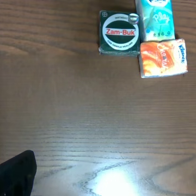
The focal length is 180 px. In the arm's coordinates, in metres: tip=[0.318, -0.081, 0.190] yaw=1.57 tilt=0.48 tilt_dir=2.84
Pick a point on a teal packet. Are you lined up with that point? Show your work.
Teal packet: pixel (154, 19)
Going straight down, the gripper lands at: (101, 118)
Gap right in the picture ≈ 0.077 m
Gap up in the picture ≈ 0.155 m
Picture right, in the arm's axes = (cos(yaw), sin(yaw)) = (cos(1.57), sin(1.57)) = (0.001, 1.000)
Picture up, in the arm's axes = (-sin(yaw), cos(yaw)) = (-1.000, 0.001)
Move = gap right × picture right + gap up × picture up = 0.077 × (0.001, 1.000) + 0.155 × (-1.000, 0.001) = (-0.155, 0.077) m
New position = tip + move = (0.318, -0.081) + (-0.155, 0.077) = (0.163, -0.004) m
Distance to move = √((-0.155)² + 0.077²) = 0.173 m
Lined up (within 0.02 m)? 0.173 ≥ 0.02, so no
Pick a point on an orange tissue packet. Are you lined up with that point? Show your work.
Orange tissue packet: pixel (163, 57)
Going straight down, the gripper lands at: (101, 118)
Gap right in the picture ≈ 0.091 m
Gap up in the picture ≈ 0.099 m
Picture right, in the arm's axes = (cos(yaw), sin(yaw)) = (cos(1.57), sin(1.57)) = (0.001, 1.000)
Picture up, in the arm's axes = (-sin(yaw), cos(yaw)) = (-1.000, 0.001)
Move = gap right × picture right + gap up × picture up = 0.091 × (0.001, 1.000) + 0.099 × (-1.000, 0.001) = (-0.099, 0.091) m
New position = tip + move = (0.318, -0.081) + (-0.099, 0.091) = (0.219, 0.010) m
Distance to move = √((-0.099)² + 0.091²) = 0.134 m
Lined up (within 0.02 m)? 0.134 ≥ 0.02, so no
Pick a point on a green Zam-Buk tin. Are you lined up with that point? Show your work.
Green Zam-Buk tin: pixel (119, 33)
Going straight down, the gripper lands at: (101, 118)
Gap right in the picture ≈ 0.024 m
Gap up in the picture ≈ 0.132 m
Picture right, in the arm's axes = (cos(yaw), sin(yaw)) = (cos(1.57), sin(1.57)) = (0.001, 1.000)
Picture up, in the arm's axes = (-sin(yaw), cos(yaw)) = (-1.000, 0.001)
Move = gap right × picture right + gap up × picture up = 0.024 × (0.001, 1.000) + 0.132 × (-1.000, 0.001) = (-0.132, 0.024) m
New position = tip + move = (0.318, -0.081) + (-0.132, 0.024) = (0.186, -0.057) m
Distance to move = √((-0.132)² + 0.024²) = 0.134 m
Lined up (within 0.02 m)? 0.134 ≥ 0.02, so no
